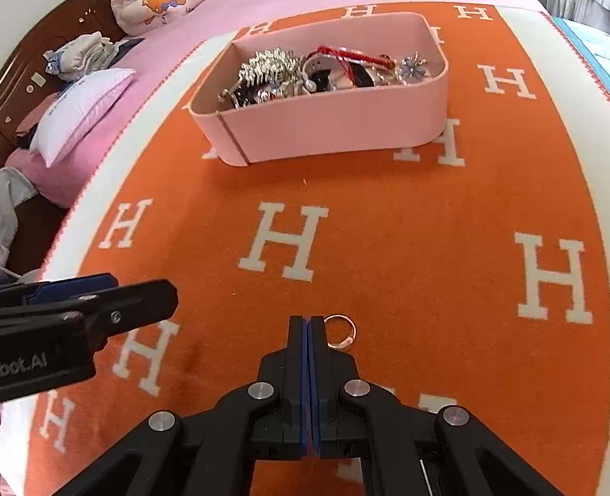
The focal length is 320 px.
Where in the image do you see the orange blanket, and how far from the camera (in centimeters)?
(392,256), 15.5 centimeters

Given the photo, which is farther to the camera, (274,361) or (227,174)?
(227,174)

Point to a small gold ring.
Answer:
(341, 331)

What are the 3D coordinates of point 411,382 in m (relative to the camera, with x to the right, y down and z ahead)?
(0.046, 0.058, 0.124)

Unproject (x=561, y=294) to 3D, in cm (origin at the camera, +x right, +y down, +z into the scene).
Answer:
(12.6, 2.3, 11.7)

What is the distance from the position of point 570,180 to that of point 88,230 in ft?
1.266

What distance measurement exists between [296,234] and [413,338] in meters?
0.085

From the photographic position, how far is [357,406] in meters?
0.071

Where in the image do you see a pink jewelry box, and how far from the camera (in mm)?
(341, 122), 178 mm

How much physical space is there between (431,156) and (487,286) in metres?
0.088

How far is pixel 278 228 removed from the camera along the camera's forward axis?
7.25 inches

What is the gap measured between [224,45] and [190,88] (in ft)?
0.381

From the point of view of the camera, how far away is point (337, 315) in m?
0.148

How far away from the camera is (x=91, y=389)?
6.51 inches

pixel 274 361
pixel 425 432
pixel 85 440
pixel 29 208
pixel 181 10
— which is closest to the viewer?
pixel 425 432

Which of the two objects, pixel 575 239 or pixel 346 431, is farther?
pixel 575 239

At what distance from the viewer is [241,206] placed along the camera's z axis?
0.663ft

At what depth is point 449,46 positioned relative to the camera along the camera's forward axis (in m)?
0.239

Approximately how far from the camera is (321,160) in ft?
0.664

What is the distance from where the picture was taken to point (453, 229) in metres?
0.152
